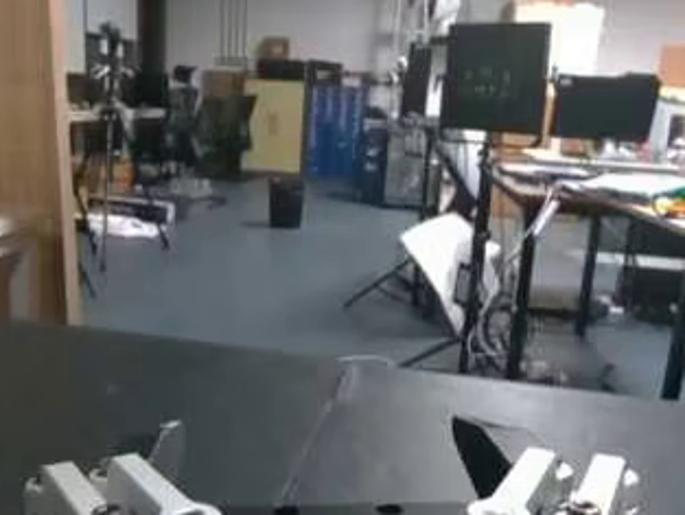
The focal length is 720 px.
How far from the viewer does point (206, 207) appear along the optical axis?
5.923 meters

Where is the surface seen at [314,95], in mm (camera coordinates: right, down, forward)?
(-326, -1758, 7876)

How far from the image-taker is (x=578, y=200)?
1.989 m

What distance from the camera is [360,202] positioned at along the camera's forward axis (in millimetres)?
6651

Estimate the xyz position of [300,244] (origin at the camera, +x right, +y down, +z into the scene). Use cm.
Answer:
(-28.5, -8.6, 477.9)

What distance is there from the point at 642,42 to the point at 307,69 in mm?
3370

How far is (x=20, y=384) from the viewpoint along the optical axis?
54.1 cm

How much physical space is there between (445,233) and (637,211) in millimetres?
1798

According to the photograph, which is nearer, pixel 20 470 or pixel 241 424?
pixel 20 470

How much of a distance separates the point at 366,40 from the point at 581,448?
7.564 metres

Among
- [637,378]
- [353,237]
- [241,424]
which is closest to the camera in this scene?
[241,424]

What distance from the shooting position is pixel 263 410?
0.530 m

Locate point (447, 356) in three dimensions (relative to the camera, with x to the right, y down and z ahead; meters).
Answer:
(0.415, 0.396, 2.934)

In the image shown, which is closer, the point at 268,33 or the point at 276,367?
the point at 276,367

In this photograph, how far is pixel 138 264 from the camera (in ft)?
13.245

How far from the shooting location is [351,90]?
25.525 feet

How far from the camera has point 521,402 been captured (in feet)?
1.891

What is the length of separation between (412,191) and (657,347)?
3.532 metres

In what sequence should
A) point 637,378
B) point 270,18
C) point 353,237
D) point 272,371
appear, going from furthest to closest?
point 270,18, point 353,237, point 637,378, point 272,371

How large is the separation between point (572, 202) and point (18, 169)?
1504 millimetres

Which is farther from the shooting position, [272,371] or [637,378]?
[637,378]

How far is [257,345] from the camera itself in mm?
2939

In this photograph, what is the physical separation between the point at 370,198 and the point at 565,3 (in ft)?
8.880
